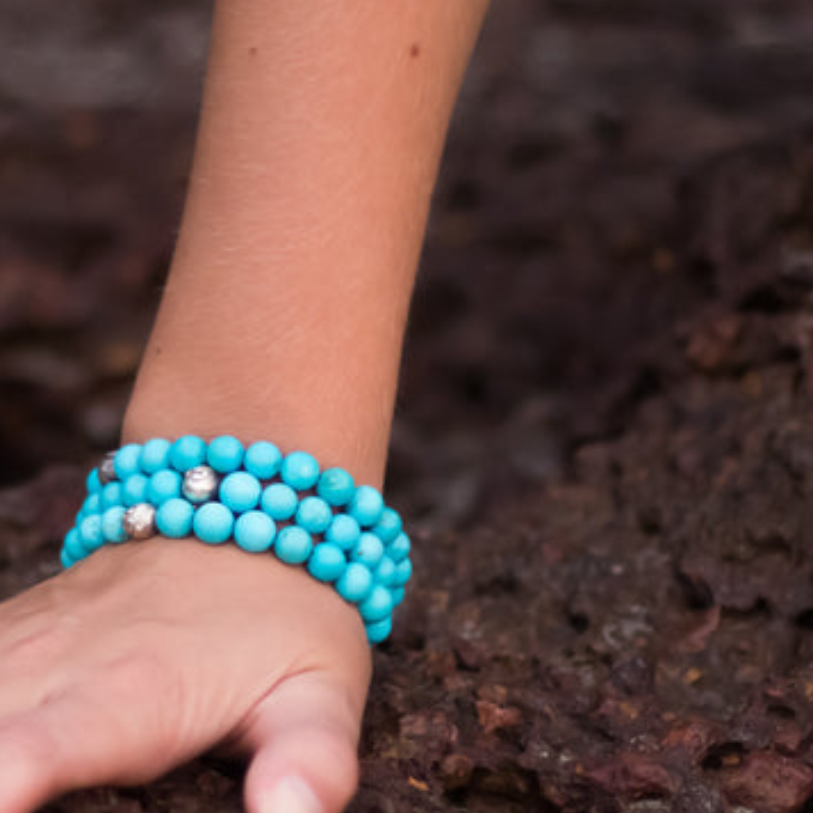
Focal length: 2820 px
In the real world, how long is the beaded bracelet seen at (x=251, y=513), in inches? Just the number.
2.6

